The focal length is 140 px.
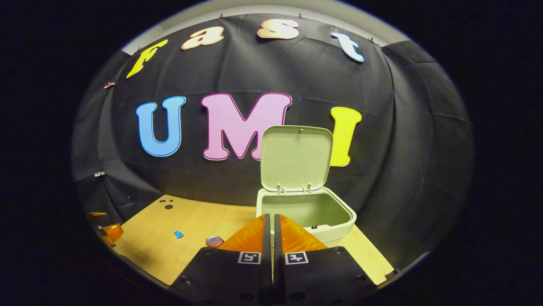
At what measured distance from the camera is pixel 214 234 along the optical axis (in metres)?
0.457

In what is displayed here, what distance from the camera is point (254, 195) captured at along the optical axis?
2.132 ft

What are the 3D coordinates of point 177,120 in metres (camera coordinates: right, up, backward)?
(-0.403, 0.178, -0.454)

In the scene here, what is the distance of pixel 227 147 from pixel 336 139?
448 mm

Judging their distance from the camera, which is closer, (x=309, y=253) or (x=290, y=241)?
(x=309, y=253)

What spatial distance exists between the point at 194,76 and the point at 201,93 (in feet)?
0.350

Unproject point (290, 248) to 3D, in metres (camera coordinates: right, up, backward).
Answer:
(0.013, -0.073, -0.076)

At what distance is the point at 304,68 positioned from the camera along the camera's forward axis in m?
0.417

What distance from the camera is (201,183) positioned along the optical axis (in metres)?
0.613

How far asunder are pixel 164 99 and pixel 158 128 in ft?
0.513

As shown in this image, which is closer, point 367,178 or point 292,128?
point 292,128

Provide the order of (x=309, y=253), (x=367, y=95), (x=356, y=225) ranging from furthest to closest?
1. (x=356, y=225)
2. (x=367, y=95)
3. (x=309, y=253)

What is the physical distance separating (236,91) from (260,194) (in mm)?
416

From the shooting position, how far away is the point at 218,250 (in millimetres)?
62

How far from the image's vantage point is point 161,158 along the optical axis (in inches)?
20.39

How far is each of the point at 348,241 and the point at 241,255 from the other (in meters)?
0.565

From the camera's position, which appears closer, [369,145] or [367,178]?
[369,145]

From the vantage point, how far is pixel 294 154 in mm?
338

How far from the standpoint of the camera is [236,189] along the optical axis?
2.076 ft

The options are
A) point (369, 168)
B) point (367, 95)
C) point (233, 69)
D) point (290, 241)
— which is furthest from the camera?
point (369, 168)

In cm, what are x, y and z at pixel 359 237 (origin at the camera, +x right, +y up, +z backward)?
(37.6, -38.5, -39.1)

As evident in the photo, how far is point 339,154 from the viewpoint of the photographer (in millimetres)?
552

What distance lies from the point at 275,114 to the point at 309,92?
0.167 meters
